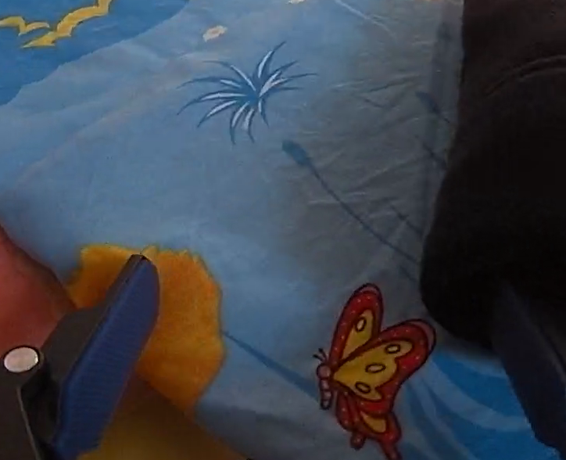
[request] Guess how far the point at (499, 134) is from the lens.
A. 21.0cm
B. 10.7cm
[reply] B. 10.7cm
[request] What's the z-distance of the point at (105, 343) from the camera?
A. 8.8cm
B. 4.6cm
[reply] A. 8.8cm
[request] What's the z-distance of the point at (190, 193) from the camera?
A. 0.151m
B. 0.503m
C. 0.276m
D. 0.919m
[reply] A. 0.151m
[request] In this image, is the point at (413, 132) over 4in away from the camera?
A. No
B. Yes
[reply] B. Yes
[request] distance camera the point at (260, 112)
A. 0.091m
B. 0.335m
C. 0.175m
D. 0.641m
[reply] C. 0.175m
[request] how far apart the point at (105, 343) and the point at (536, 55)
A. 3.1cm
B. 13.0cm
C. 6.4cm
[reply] B. 13.0cm
